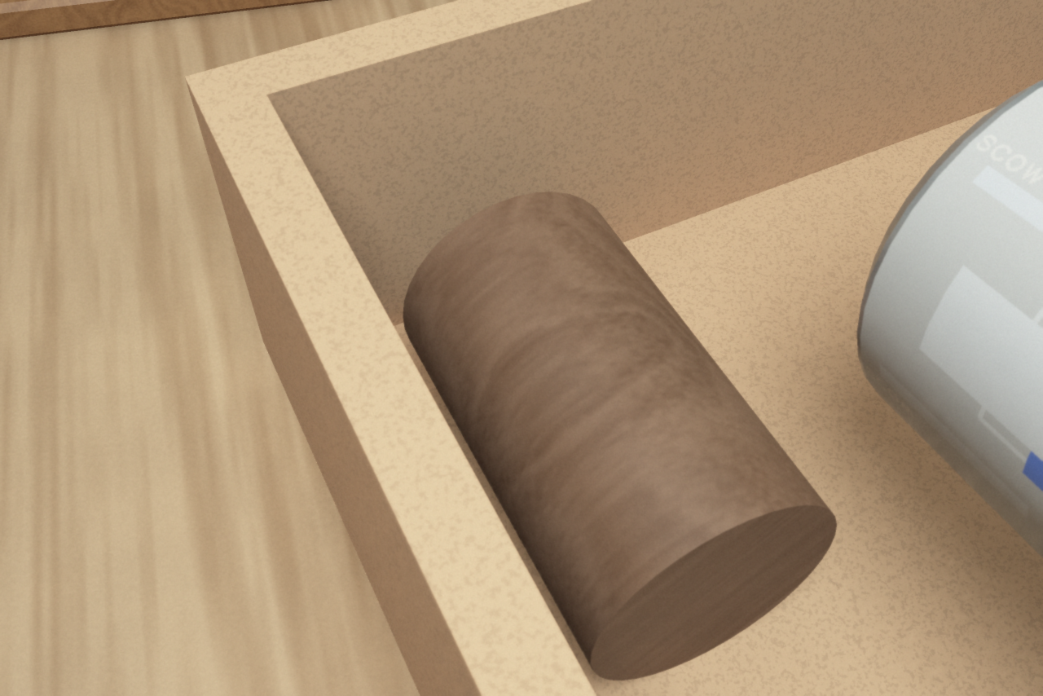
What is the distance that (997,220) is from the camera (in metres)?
0.142

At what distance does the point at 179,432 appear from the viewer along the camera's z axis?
0.237 meters

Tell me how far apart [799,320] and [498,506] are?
0.281 feet

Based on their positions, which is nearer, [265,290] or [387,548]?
[387,548]

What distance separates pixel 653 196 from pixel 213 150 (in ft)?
0.360

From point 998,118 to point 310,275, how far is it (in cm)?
10.0

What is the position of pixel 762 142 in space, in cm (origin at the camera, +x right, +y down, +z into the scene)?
(5.9, -5.1, 26.6)

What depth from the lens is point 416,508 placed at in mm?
138

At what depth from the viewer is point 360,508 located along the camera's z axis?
17.7 centimetres

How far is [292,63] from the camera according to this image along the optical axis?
0.647 feet

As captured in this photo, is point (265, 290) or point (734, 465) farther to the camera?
point (265, 290)

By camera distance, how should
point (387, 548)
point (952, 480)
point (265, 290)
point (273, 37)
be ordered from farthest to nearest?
point (273, 37) → point (952, 480) → point (265, 290) → point (387, 548)

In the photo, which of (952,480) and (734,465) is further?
(952,480)

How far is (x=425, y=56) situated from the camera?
201 millimetres

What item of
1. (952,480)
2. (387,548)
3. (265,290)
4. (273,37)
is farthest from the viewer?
(273,37)

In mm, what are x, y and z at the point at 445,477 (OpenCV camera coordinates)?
(-10, 17, 141)

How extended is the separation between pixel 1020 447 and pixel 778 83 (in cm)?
13.6

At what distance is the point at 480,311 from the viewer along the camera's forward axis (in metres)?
0.198

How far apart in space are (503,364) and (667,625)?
0.053 m

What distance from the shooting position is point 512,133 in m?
0.225

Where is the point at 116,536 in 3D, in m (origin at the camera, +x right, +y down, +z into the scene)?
(-0.083, 0.039, 0.221)

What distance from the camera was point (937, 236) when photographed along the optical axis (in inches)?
5.84
